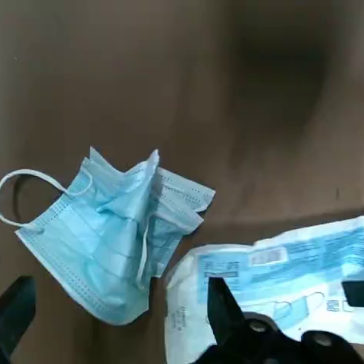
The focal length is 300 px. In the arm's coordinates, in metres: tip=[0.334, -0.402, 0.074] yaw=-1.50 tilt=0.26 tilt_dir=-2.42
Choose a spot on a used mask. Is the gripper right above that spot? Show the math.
Used mask: pixel (115, 236)
Spot straight below the gripper: (119, 259)
Error right in the image ≈ -0.001 m
Error up in the image ≈ 0.009 m
Image right, in the arm's axes = (cos(yaw), sin(yaw)) = (cos(-1.50), sin(-1.50)) = (0.071, -0.997)
Image up, in the arm's axes = (-sin(yaw), cos(yaw)) = (0.997, 0.071)
Move = error right × image right + error up × image up = -0.001 × (0.071, -0.997) + 0.009 × (0.997, 0.071) = (0.009, 0.002) m
New position = tip + move = (0.334, -0.402) + (0.009, 0.002) = (0.343, -0.400) m
Distance to move = √(0.009² + 0.002²) = 0.009 m
Lined up (within 0.02 m)? 0.009 < 0.02, so yes
